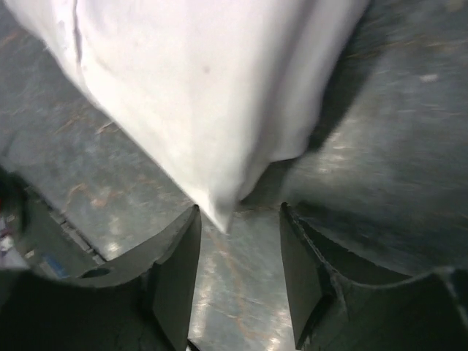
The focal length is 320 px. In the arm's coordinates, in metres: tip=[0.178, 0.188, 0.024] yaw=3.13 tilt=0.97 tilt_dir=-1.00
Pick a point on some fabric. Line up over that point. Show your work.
Fabric: at (202, 71)
Spot straight below the gripper: (263, 205)
Offset right in the picture: about -0.003 m
Offset up in the picture: about 0.062 m
Picture right, in the arm's axes = (cos(yaw), sin(yaw)) = (cos(3.13), sin(3.13)) = (-1.000, 0.012)
Picture up, in the arm's axes = (-sin(yaw), cos(yaw)) = (-0.012, -1.000)
Move = offset right * picture right + offset up * picture up = -0.003 * (-1.000, 0.012) + 0.062 * (-0.012, -1.000) = (0.002, -0.062) m
Target = tip + move = (0.178, 0.188) + (0.002, -0.062) = (0.180, 0.126) m
Distance to move = sqrt(0.002^2 + (-0.062)^2) = 0.062 m
Lined up to begin with (within 0.02 m)? 0.062 >= 0.02, so no
